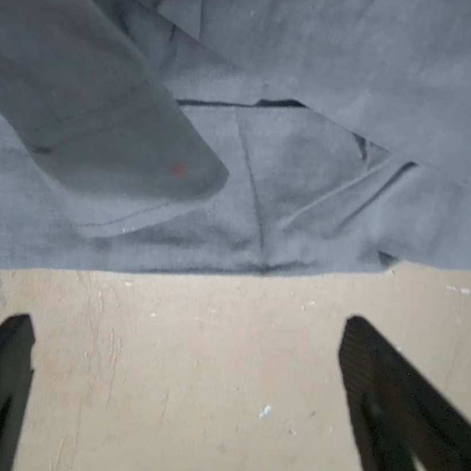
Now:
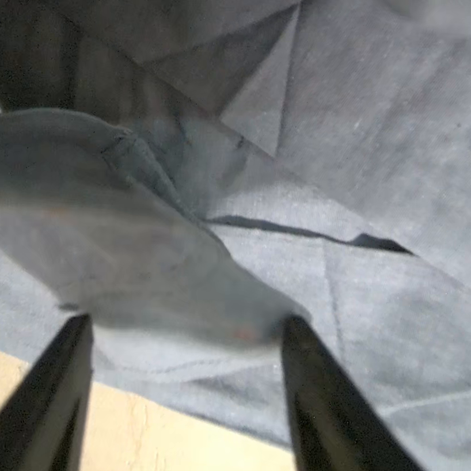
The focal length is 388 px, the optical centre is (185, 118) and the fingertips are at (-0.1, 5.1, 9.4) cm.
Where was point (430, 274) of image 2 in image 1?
[306, 118]
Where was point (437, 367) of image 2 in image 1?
[316, 179]
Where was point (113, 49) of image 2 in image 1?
out of view
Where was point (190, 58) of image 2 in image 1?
out of view
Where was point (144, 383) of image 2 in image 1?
[104, 253]
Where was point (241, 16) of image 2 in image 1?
out of view
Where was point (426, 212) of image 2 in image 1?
[300, 68]
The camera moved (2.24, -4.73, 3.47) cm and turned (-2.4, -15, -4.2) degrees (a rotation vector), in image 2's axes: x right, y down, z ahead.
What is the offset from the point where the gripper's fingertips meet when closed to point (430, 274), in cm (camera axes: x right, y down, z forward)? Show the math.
In image 1: (306, 118)
Lens distortion: small
Corrected for the turn = (306, 118) rotated by (2.4, 15, 4.2) degrees = (431, 115)
Disparity in y = 115 - 274 = -159 px
Pixels from centre = 115 - 118 = -3 px
Depth = (focal length * move down - pixels from centre * move ahead) / disparity = (388 * (-4.73) - (-3) * 3.47) / (-159) = (-1835.24 - (-10.41)) / (-159) = -1824.83 / (-159) = 11.5 cm
Right of the camera ~ 7.4 cm
Down from the camera ~ 4.4 cm
Offset = (right, down, depth) - fingertips = (7.4, 4.4, 11.5) - (-0.1, 5.1, 9.4) = (7.5, -0.7, 2.1) cm
If I closed now, would that point be between the fingertips? no
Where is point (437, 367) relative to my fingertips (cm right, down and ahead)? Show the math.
In image 1: (316, 179)
Lens distortion: small
Corrected for the turn = (316, 179) rotated by (2.4, 15, 4.2) degrees = (437, 184)
Disparity in y = 184 - 367 = -183 px
Pixels from centre = 184 - 118 = 66 px
Depth = (focal length * move down - pixels from centre * move ahead) / disparity = (388 * (-4.73) - 66 * 3.47) / (-183) = (-1835.24 - 229.02) / (-183) = -2064.26 / (-183) = 11.3 cm
Right of the camera ~ 7.4 cm
Down from the camera ~ 6.8 cm
Offset = (right, down, depth) - fingertips = (7.4, 6.8, 11.3) - (-0.1, 5.1, 9.4) = (7.5, 1.7, 1.9) cm
If I closed now, would that point be between the fingertips? no
